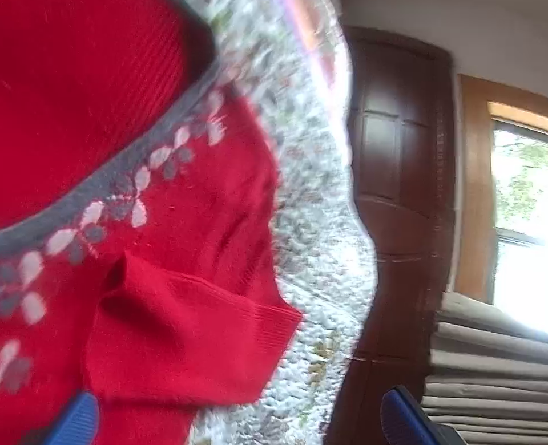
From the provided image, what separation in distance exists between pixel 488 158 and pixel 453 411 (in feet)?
3.250

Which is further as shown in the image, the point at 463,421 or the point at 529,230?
the point at 529,230

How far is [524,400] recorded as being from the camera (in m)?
0.886

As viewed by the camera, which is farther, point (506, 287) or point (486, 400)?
point (506, 287)

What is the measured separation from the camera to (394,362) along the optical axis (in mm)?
1056

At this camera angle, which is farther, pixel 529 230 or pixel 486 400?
pixel 529 230

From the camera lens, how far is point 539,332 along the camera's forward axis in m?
0.924

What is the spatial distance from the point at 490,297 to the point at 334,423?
0.786 metres

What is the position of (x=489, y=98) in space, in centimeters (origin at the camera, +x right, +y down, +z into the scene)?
(96.2, -59.9, 128.9)

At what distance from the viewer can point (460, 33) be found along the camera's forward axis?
135.8 cm

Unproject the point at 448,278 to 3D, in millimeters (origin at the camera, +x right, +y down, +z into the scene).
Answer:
(627, 172, 1129)

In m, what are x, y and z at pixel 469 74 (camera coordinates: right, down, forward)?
(0.892, -0.715, 1.325)

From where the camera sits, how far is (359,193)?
118.5cm

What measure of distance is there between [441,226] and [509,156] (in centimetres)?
58.6

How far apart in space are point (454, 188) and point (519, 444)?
0.983m

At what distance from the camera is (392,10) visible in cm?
140.8

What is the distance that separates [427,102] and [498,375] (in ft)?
3.454

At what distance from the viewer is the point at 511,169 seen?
1.297 metres

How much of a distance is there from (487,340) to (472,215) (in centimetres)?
48.7

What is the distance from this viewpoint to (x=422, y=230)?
3.816 ft

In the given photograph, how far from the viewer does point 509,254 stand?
123.6 centimetres
